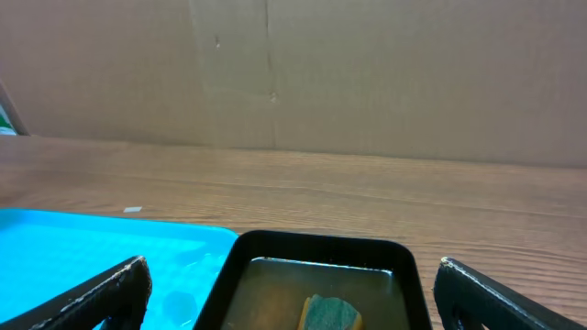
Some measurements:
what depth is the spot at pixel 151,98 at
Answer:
roughly 26 inches
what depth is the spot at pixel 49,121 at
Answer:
roughly 31 inches
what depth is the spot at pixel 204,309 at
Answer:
roughly 10 inches
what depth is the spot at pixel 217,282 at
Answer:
roughly 11 inches
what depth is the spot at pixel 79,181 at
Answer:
roughly 22 inches
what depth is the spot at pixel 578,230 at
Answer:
roughly 15 inches
